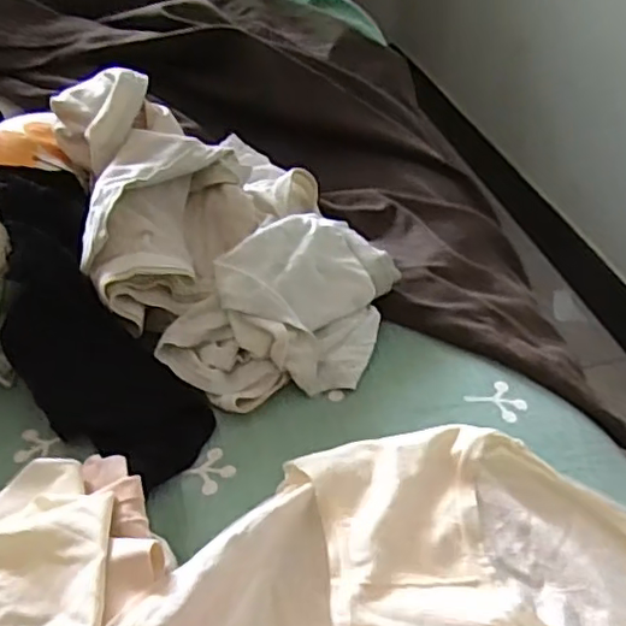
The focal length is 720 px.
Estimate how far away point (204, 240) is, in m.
0.443
